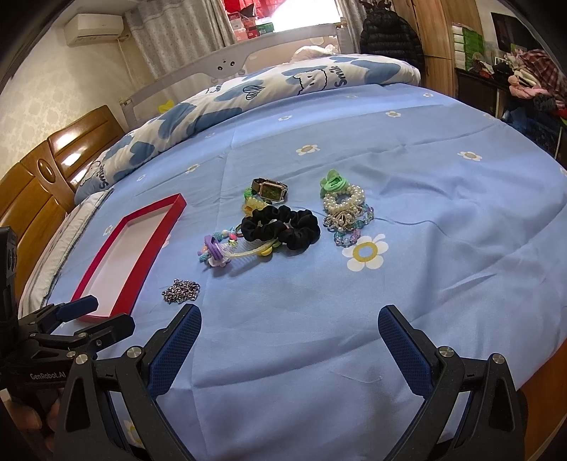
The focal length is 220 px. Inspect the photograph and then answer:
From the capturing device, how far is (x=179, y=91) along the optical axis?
4.047ft

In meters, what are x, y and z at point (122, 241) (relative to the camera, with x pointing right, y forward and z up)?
(-0.385, 0.398, 0.005)

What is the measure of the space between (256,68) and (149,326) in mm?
1799

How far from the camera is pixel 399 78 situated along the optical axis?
767 mm

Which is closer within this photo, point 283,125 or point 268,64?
point 283,125

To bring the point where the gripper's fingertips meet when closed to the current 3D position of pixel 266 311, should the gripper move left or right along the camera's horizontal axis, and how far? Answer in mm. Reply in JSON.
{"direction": "left", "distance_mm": 21}

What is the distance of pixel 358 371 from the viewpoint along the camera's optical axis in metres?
0.130

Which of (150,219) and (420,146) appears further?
(150,219)

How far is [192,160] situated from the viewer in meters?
0.600

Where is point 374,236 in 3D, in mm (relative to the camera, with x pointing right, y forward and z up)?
(91, 217, 7)

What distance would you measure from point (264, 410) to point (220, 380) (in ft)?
0.149

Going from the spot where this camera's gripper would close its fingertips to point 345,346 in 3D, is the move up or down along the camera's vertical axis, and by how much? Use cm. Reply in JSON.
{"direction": "down", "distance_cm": 4.1}

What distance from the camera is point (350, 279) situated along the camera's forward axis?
0.190m

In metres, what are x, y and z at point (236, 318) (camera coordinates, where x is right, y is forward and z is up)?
(-0.048, 0.193, -0.071)

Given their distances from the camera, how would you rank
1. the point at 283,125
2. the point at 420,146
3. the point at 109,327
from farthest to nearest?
the point at 283,125, the point at 420,146, the point at 109,327

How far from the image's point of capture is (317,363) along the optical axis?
143 millimetres

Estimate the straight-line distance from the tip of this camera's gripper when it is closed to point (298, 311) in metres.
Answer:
0.058

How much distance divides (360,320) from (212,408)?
14.1cm

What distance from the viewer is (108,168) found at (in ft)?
2.519

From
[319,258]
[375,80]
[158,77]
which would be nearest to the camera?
[319,258]

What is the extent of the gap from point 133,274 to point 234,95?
872mm

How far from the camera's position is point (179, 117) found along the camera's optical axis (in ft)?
2.624

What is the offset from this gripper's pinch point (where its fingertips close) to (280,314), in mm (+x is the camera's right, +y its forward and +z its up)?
(-8, 56, -25)

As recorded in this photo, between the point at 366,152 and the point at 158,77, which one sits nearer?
the point at 366,152

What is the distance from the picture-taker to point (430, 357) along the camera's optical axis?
0.061 meters

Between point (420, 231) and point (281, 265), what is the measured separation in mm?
151

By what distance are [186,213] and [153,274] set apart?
0.471ft
